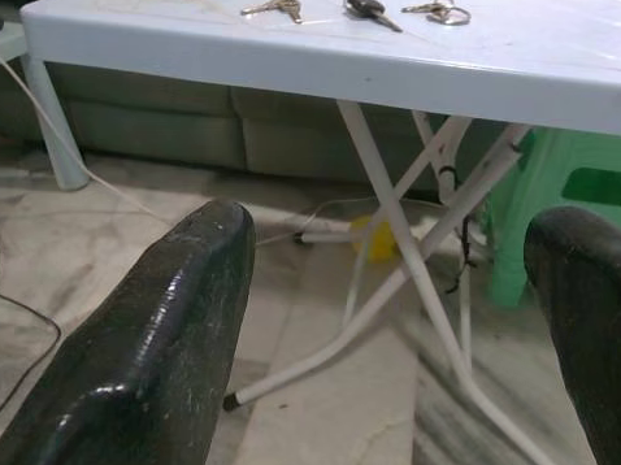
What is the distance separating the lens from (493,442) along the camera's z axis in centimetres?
89.1

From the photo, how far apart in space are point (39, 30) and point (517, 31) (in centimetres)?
39.4

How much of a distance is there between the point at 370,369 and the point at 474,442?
22.0cm

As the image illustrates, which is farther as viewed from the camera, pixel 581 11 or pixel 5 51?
pixel 5 51

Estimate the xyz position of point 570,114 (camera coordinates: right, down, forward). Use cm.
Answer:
(18.9, -8.5, 35.9)

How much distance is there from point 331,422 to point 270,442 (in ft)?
0.351

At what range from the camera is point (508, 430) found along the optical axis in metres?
0.837

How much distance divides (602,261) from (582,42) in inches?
16.09

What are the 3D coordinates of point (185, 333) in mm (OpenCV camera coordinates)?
(-15, 12, 66)

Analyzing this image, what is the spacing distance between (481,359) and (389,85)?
0.782 metres

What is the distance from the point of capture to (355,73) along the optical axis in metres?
0.378

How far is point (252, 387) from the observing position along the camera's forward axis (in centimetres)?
93.8

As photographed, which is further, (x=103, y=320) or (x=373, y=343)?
(x=373, y=343)

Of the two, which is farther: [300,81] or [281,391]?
[281,391]

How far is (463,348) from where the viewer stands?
88.4cm

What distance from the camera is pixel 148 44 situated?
1.355 feet

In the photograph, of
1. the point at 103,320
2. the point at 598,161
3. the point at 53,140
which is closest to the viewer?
the point at 103,320

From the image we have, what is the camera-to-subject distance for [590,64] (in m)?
0.362

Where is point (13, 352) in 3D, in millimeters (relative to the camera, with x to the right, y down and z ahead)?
(-554, 223, 1035)

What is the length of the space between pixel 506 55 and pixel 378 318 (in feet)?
2.601

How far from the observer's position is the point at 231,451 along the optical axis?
892mm

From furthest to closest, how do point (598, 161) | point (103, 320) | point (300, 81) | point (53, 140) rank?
point (53, 140) > point (598, 161) > point (300, 81) > point (103, 320)

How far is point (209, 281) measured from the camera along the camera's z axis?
74 millimetres
